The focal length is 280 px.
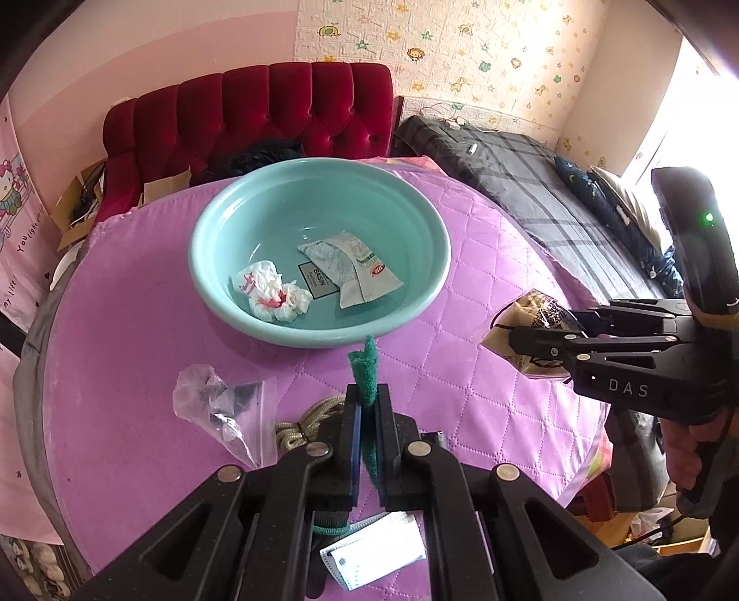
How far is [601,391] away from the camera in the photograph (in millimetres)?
91

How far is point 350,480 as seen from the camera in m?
0.066

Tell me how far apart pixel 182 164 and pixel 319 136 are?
0.568 meters

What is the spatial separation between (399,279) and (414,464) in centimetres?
28.3

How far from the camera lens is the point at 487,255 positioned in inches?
15.96

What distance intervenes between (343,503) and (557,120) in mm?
2537

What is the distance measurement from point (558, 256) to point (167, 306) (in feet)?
3.497

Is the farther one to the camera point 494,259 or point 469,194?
point 469,194

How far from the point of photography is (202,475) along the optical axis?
0.216 m

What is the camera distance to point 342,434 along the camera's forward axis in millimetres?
83

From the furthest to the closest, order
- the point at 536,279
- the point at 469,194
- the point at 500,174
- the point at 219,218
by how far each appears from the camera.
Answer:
the point at 500,174 > the point at 469,194 > the point at 536,279 > the point at 219,218

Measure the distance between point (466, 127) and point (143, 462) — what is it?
1756 mm

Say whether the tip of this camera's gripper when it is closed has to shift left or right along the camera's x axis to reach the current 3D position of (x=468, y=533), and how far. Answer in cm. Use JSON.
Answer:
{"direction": "right", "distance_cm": 2.1}

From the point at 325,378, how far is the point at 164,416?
18.5 cm

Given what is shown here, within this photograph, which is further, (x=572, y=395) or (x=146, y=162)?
(x=146, y=162)

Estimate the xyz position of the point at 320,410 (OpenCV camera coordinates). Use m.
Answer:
(-0.038, 0.079, 0.238)

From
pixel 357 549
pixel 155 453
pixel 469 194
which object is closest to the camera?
pixel 357 549

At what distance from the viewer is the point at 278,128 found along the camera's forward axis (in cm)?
90.3

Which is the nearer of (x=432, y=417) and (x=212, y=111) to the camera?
(x=432, y=417)

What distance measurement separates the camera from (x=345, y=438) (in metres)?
0.080

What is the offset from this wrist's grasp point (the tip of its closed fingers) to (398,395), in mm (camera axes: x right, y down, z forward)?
(36, 45, 160)

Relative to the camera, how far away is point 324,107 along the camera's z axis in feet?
2.972

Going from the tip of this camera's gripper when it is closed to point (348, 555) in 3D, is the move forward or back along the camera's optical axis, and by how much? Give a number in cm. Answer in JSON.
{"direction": "forward", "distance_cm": 3.9}

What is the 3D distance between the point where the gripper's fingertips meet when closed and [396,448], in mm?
55

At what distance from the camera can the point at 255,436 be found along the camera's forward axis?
22.2 cm

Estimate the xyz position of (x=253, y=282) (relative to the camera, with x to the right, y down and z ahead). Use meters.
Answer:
(-0.114, -0.039, 0.277)

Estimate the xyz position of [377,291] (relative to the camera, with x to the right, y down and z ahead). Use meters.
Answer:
(0.014, -0.032, 0.312)
